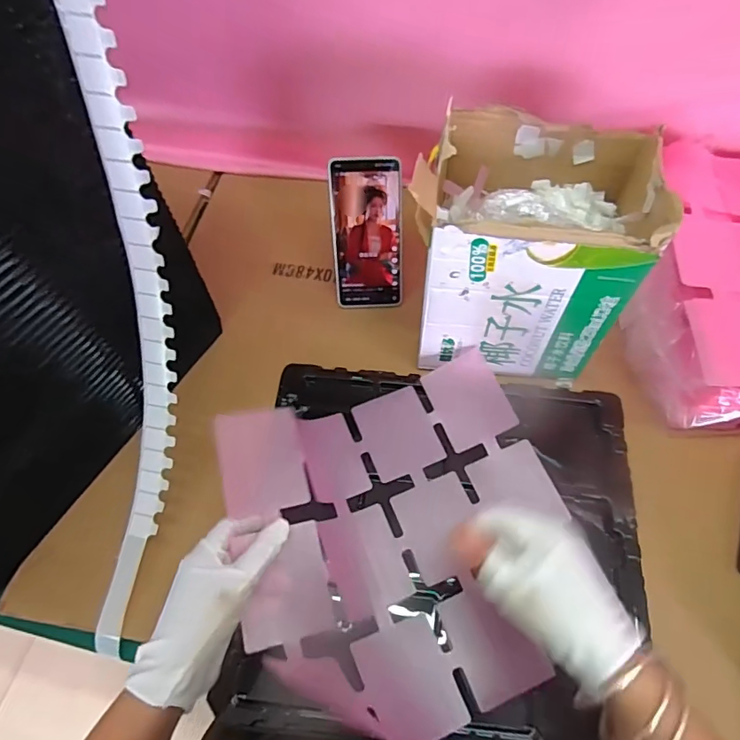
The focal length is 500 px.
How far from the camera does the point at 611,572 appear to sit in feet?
1.448

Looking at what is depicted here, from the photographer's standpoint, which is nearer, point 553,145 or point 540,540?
point 540,540

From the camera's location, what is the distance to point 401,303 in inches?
23.68

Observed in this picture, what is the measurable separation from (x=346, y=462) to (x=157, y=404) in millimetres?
180

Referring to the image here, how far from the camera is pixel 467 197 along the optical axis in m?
0.472

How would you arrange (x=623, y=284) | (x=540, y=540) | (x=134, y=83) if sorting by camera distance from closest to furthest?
(x=540, y=540) → (x=623, y=284) → (x=134, y=83)

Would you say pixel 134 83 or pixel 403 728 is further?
pixel 134 83

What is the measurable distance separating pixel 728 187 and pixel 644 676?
19.66 inches

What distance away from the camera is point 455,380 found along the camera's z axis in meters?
0.522

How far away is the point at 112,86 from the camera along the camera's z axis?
327mm

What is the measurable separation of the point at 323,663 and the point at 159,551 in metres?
0.177

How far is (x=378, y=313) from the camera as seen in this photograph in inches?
23.66

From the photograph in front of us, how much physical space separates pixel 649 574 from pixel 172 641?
44.9 cm

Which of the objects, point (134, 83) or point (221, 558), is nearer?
point (221, 558)

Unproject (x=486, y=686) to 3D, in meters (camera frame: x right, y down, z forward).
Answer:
(0.096, 0.260, 0.394)

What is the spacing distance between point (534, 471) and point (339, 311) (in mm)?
292

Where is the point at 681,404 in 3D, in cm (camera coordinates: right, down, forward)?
(31.4, 3.5, 48.3)

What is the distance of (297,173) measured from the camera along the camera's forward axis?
2.220 ft

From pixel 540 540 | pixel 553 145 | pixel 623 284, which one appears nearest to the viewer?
pixel 540 540

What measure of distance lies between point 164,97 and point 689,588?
2.421ft

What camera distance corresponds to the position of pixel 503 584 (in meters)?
0.322

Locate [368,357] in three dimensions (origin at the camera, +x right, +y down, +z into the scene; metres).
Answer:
(-0.001, -0.014, 0.567)

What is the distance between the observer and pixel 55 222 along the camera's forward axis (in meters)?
0.380
